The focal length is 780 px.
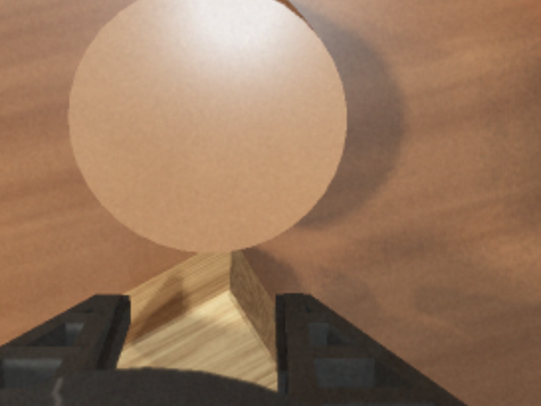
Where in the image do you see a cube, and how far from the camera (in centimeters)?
(205, 319), 14.3 centimeters

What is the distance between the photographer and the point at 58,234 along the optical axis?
0.542 ft

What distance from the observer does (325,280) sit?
6.72 inches

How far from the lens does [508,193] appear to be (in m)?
0.165

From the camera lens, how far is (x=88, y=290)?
0.556 ft

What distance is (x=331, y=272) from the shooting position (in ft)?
0.558

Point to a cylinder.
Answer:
(209, 113)
